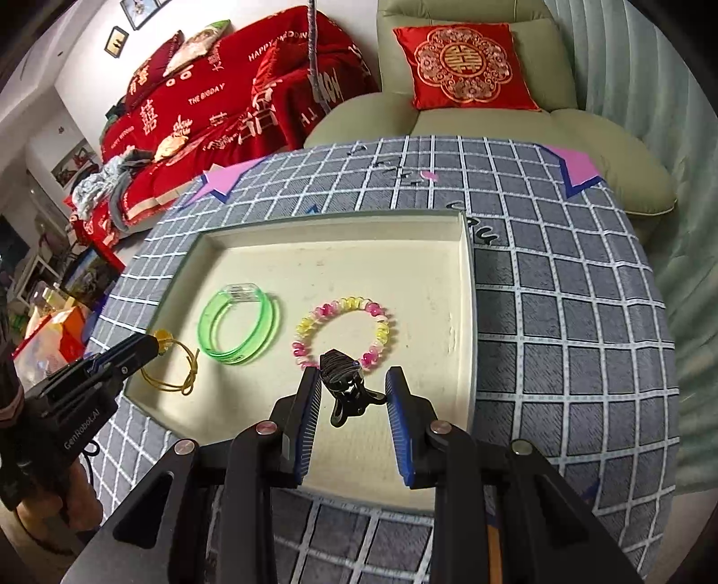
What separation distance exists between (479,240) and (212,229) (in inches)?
11.34

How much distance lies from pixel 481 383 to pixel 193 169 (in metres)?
1.255

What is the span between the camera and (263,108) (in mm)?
661

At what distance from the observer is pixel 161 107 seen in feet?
3.833

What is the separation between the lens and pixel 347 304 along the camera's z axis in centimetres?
21.3

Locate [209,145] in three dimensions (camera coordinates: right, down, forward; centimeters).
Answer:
(-58.8, -67.0, 88.8)

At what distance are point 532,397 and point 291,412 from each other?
15.8 cm

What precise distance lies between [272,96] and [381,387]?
0.855 m

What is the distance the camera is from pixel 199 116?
1.197 metres

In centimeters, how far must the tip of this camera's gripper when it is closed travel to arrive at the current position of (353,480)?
7.7

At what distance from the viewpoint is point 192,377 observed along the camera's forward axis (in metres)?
0.214

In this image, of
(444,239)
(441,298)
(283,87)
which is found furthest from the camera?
(283,87)

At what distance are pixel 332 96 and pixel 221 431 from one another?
3.442 feet

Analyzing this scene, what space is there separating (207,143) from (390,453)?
126.7cm

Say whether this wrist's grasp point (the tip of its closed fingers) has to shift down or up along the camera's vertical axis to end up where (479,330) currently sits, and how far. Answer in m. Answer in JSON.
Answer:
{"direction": "up", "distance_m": 0.020}

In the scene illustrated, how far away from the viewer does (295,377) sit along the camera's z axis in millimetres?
198

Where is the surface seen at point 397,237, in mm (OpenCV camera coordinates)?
(41, -63, 240)

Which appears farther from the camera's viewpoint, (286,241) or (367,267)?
(286,241)

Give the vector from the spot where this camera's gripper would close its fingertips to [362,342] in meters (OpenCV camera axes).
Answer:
(0.007, -0.011, 0.070)

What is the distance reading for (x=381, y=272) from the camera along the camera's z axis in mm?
230

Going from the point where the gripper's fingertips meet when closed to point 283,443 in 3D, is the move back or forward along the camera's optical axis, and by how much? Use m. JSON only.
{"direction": "back", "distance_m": 0.060}

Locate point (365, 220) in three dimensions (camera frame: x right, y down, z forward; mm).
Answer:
(12, -76, 234)

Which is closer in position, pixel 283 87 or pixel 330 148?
pixel 330 148

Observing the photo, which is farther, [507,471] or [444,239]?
[444,239]

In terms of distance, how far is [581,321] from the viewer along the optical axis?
0.163 meters

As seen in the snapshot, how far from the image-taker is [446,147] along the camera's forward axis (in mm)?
318

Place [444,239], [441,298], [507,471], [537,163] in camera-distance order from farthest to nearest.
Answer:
[537,163] > [444,239] > [441,298] > [507,471]
